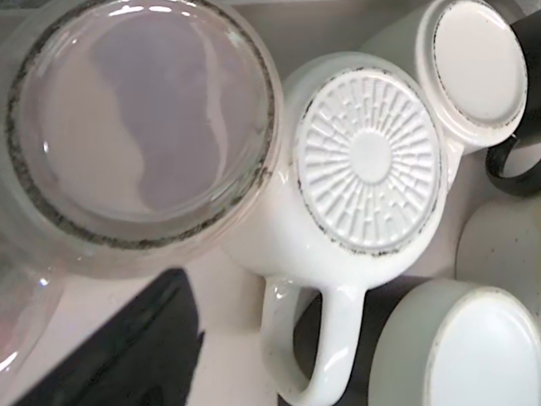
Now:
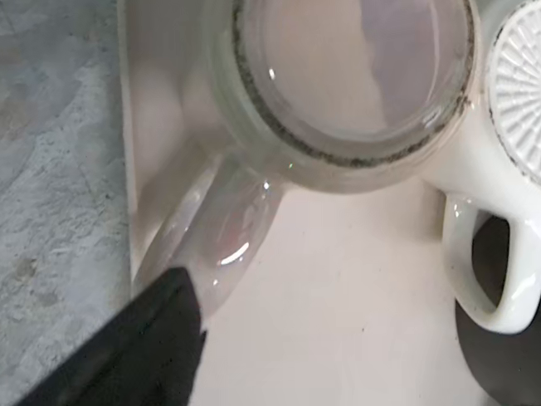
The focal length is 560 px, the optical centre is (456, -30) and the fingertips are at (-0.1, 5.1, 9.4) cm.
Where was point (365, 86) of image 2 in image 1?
[158, 167]
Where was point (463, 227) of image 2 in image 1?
[284, 310]
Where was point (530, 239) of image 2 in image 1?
[342, 305]
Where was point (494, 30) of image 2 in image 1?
[304, 103]
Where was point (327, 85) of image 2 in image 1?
[115, 170]
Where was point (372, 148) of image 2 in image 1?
[162, 227]
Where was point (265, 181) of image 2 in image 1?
[43, 277]
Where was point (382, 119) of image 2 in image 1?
[175, 197]
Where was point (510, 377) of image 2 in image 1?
out of view
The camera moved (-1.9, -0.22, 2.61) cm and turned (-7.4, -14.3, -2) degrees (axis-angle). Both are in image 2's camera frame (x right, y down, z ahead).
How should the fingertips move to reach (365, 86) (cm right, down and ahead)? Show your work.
Same point in image 1: (158, 167)
Lens distortion: small
With the camera's turn undone = (158, 167) rotated by (7.4, 14.3, 2) degrees = (321, 68)
Shift in x = 321 - 365 = -44 px
Pixels from centre = 321 - 456 = -135 px
Depth = (focal length * move right - pixels from centre * move ahead) / shift = (560 * (-1.9) - (-135) * 2.61) / (-44) = (-1064 - (-352.35)) / (-44) = -711.65 / (-44) = 16.2 cm
Right of the camera: about -2.6 cm
Down from the camera: about 3.1 cm
From the fingertips = (right, down, depth) - fingertips = (-2.6, 3.1, 16.2) - (-0.1, 5.1, 9.4) = (-2.5, -2.0, 6.8) cm
Between the fingers? no
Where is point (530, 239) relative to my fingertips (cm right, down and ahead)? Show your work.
Same point in image 1: (342, 305)
Lens distortion: small
With the camera's turn undone = (342, 305) rotated by (7.4, 14.3, 2) degrees = (477, 206)
Shift in x = 477 - 530 = -53 px
Pixels from centre = 477 - 456 = 21 px
Depth = (focal length * move right - pixels from centre * move ahead) / shift = (560 * (-1.9) - 21 * 2.61) / (-53) = (-1064 - 54.81) / (-53) = -1118.81 / (-53) = 21.1 cm
Right of the camera: about 2.8 cm
Down from the camera: about 9.5 cm
From the fingertips = (right, down, depth) - fingertips = (2.8, 9.5, 21.1) - (-0.1, 5.1, 9.4) = (2.9, 4.4, 11.7) cm
Between the fingers? no
